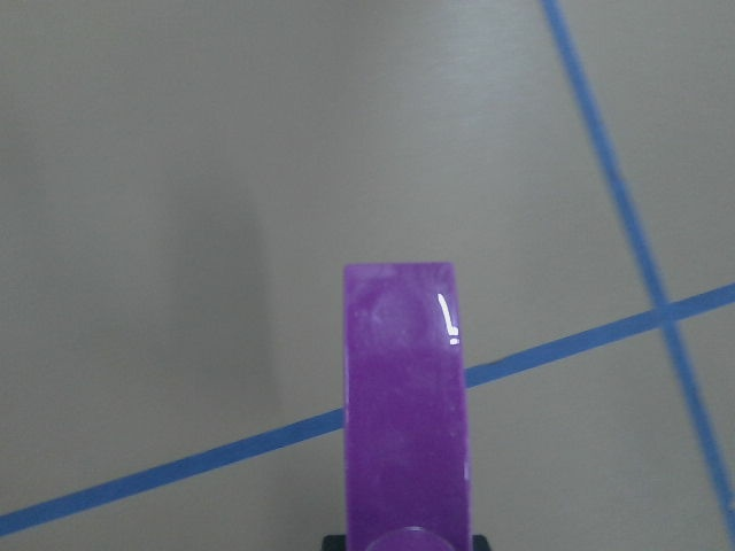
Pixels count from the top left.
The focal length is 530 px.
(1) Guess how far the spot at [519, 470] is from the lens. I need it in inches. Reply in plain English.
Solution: Close to 11.0 inches.
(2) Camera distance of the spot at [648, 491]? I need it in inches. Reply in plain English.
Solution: It's about 11.0 inches away.
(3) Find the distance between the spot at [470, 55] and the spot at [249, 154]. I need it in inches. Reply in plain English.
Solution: I get 5.6 inches.
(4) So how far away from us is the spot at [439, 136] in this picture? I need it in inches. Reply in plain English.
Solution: Its depth is about 12.0 inches.
